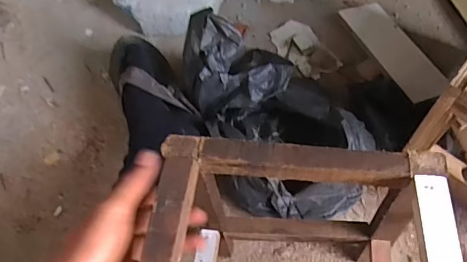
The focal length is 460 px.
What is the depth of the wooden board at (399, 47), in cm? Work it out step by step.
Endpoints: (353, 7), (436, 96)
Actual size ≈ 23.6 cm
Size in pixels = √((436 - 353)² + (96 - 7)²) = 122 px
Distance = focal length × actual size / size in pixels = 460 × 23.6 / 122 = 89.0 cm
